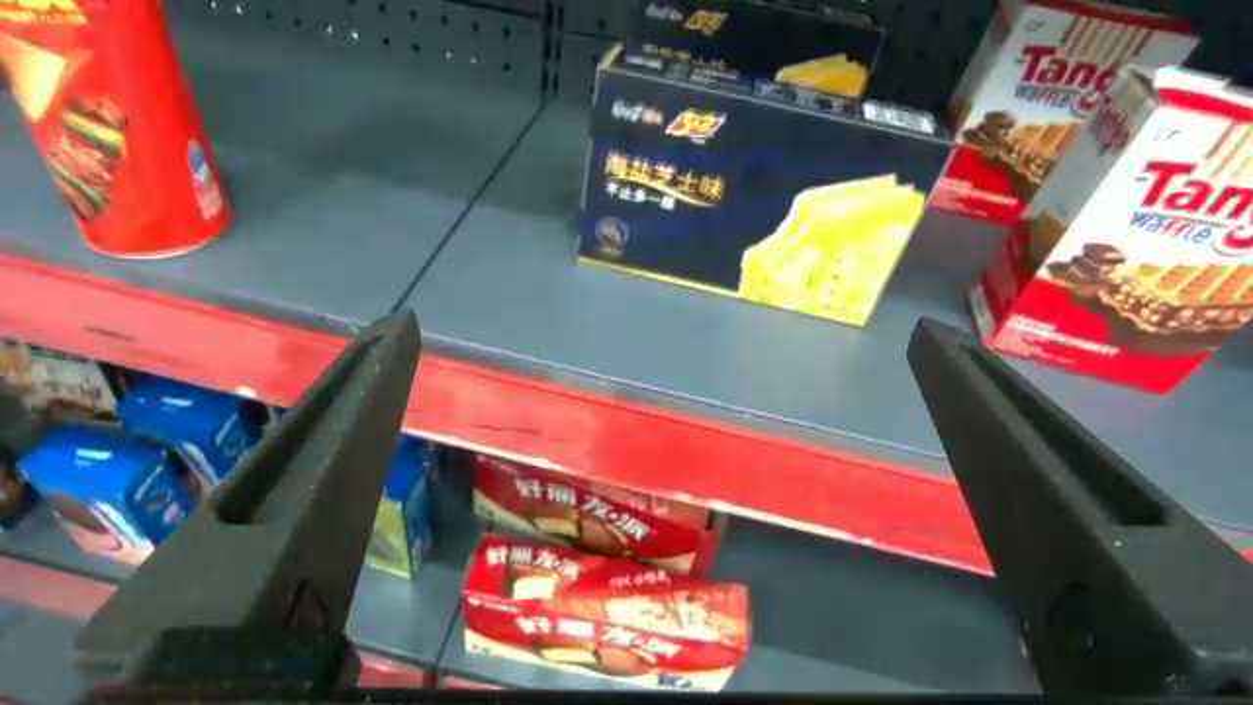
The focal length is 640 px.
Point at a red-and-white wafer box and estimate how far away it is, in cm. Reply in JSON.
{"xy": [1111, 296], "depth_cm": 30.5}
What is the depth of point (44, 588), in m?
0.559
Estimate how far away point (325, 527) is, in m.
0.082
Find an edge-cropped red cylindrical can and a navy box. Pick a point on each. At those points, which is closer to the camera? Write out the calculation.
Edge-cropped red cylindrical can: at (89, 59), depth ≈ 24.7 cm
Navy box: at (758, 183), depth ≈ 29.7 cm
Compare the depths: 24.7 < 29.7
Answer: edge-cropped red cylindrical can
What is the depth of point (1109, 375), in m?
0.330
